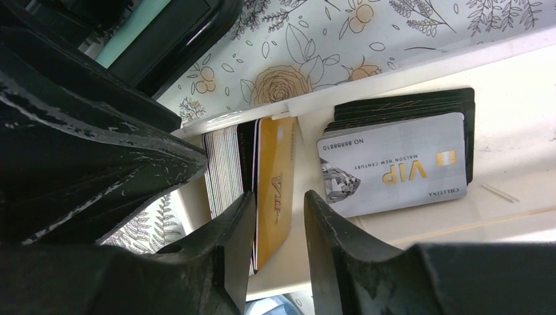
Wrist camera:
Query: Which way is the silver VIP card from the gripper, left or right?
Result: right
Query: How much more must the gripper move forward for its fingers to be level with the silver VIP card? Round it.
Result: 3 cm
